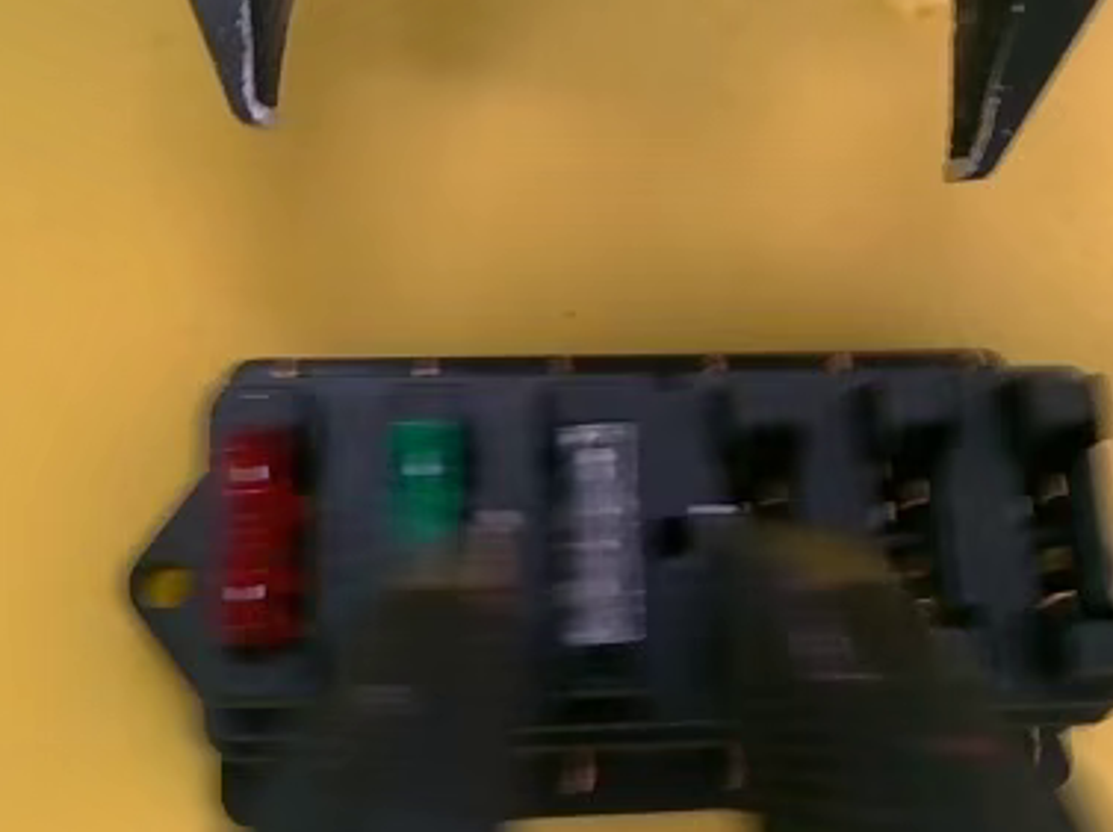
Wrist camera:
<question>If the green fuse at pixel (426, 473) slid steadily rightward across the picture while the red fuse at pixel (258, 544) stayed put, would their side-to-side gap shrink at first?</question>
<answer>no</answer>
<question>To help someone find the red fuse at pixel (258, 544), should I tell them to look right of the white fuse at pixel (594, 532) in the image?</question>
<answer>no</answer>
